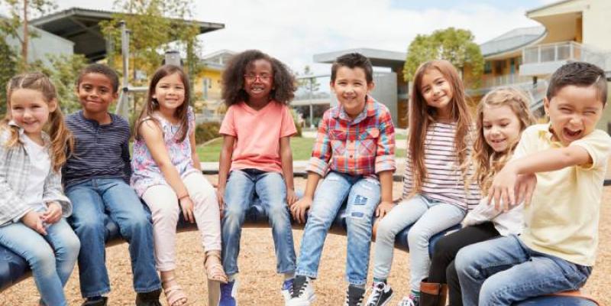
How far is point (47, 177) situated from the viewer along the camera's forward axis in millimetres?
2584

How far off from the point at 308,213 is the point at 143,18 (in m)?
15.8

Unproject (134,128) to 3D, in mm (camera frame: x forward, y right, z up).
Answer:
(3039, -964, 140)

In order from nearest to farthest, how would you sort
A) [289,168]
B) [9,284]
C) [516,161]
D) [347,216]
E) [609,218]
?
[516,161]
[9,284]
[347,216]
[289,168]
[609,218]

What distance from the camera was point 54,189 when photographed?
8.45ft

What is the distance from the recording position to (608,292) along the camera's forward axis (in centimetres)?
359

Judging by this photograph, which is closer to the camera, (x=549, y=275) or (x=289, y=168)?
(x=549, y=275)

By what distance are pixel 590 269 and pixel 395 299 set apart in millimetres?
1753

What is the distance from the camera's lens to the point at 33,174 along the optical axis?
2.50 meters

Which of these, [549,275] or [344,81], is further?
[344,81]

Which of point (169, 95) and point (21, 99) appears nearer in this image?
point (21, 99)

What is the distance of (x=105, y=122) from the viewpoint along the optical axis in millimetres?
3004

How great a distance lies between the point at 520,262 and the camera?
2.03 metres

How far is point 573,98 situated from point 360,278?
1.24m

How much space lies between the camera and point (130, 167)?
10.1 ft

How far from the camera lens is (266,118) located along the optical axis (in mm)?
3266

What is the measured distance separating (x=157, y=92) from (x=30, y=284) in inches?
73.9

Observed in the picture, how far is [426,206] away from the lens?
2707 mm

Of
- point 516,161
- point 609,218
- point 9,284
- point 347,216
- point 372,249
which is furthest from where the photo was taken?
point 609,218

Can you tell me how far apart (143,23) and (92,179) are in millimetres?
15481

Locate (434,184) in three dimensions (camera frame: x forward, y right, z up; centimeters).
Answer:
(275, 66, -16)

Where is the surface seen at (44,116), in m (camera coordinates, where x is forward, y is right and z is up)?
(2.55, -1.23, 0.17)

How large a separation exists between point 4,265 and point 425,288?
5.76ft
